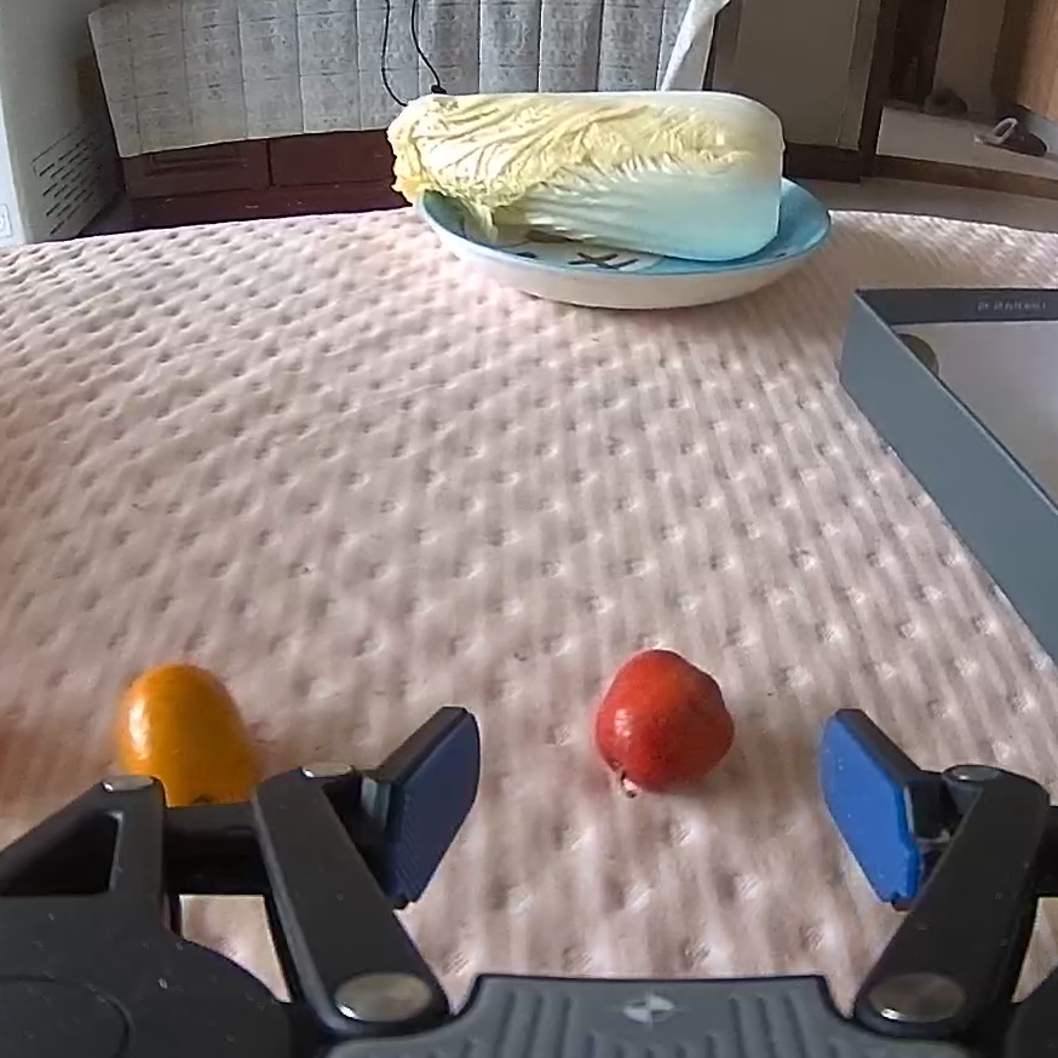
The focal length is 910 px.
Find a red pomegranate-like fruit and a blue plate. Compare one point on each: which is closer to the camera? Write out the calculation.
Red pomegranate-like fruit: at (665, 722), depth ≈ 19.4 cm
Blue plate: at (801, 243), depth ≈ 42.6 cm
Compare the depths: 19.4 < 42.6
Closer: red pomegranate-like fruit
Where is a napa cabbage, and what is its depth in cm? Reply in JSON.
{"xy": [596, 171], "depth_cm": 39.8}
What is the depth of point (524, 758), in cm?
21.2
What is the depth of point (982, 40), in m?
3.090
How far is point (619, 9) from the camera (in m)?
1.488
